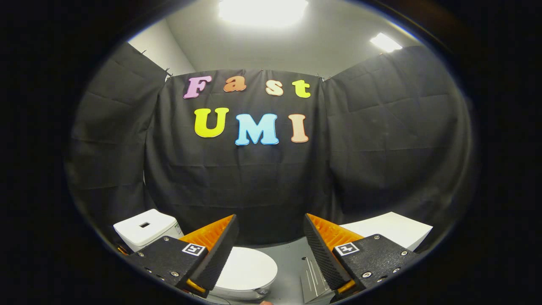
### Give me the depth of pixel (253, 74). Answer in m.
About 1.30 metres

### nearer the camera? pixel (346, 71) or pixel (264, 62)
Pixel (346, 71)

### the depth at pixel (189, 231)? Answer in m.
About 0.91 metres

### How far is pixel (194, 167) from where the picture was taken? Answer in m.
About 1.01 metres

### Is it more than 2 metres from the camera to pixel (296, 83)?
Nope

### Could you estimate how far pixel (321, 57) is from the camera? Answer in m.
About 1.98 metres

